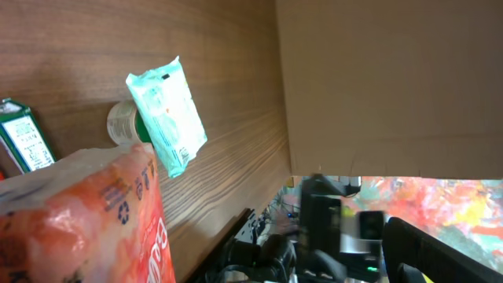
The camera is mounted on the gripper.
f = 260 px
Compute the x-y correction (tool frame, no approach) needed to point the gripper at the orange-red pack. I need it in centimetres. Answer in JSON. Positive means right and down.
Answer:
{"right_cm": -3.3, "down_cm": -3.4}
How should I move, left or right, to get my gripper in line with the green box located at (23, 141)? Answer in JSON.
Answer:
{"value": "left"}
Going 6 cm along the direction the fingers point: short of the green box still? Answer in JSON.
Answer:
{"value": true}
